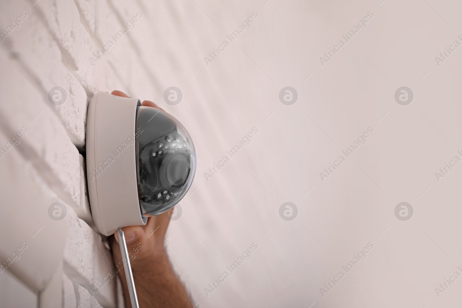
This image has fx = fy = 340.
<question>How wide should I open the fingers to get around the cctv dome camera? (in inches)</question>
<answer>4.2</answer>
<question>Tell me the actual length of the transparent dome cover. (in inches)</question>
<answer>3.4</answer>
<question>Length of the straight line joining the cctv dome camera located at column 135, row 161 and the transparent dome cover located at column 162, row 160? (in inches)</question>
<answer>0.9</answer>
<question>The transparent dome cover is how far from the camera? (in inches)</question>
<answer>11.2</answer>
